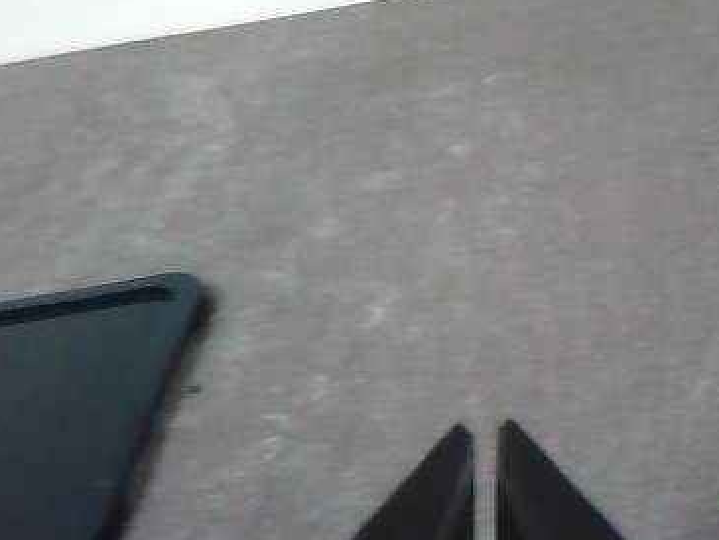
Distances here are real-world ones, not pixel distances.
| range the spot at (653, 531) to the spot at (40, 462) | 8.3 in |
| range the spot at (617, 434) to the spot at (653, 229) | 4.4 in |
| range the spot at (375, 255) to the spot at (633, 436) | 6.2 in |
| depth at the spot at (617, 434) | 10.6 in |
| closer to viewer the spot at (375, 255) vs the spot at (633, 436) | The spot at (633, 436) |
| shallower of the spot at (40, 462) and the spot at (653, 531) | The spot at (653, 531) |
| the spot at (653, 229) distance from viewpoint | 13.7 in |
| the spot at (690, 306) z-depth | 12.0 in |
